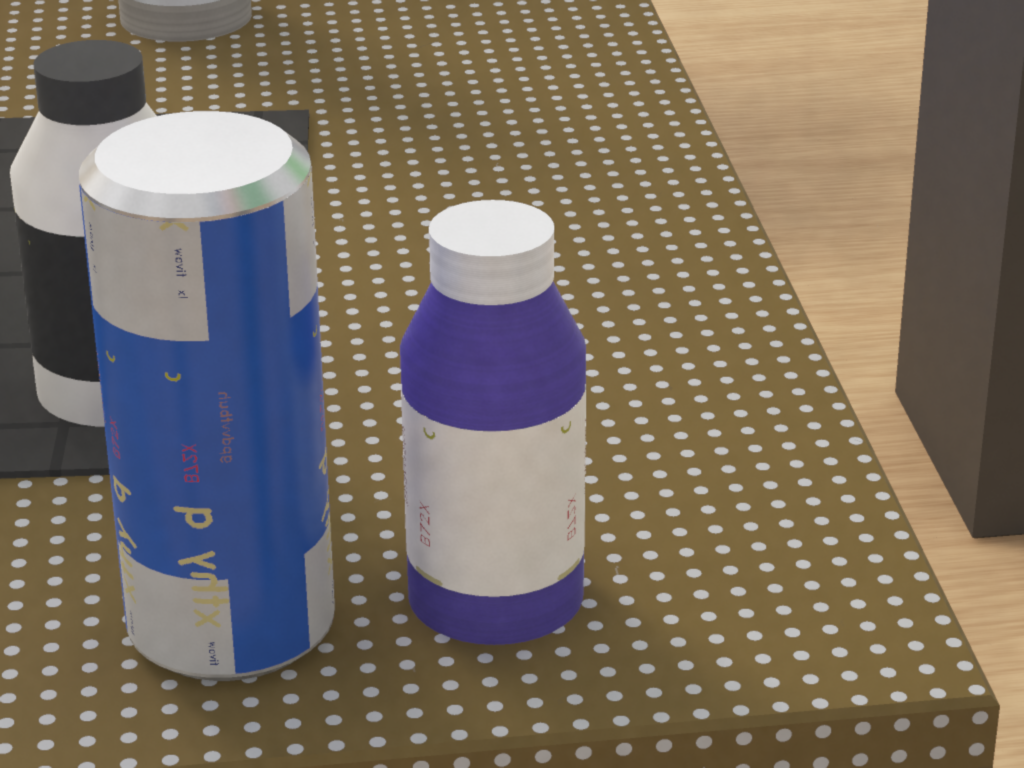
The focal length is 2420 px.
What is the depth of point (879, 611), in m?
0.62
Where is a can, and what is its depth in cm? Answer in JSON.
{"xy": [212, 389], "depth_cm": 55.4}
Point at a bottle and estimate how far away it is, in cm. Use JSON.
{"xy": [494, 432], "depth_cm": 58.2}
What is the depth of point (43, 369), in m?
0.70
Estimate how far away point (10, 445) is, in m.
0.69
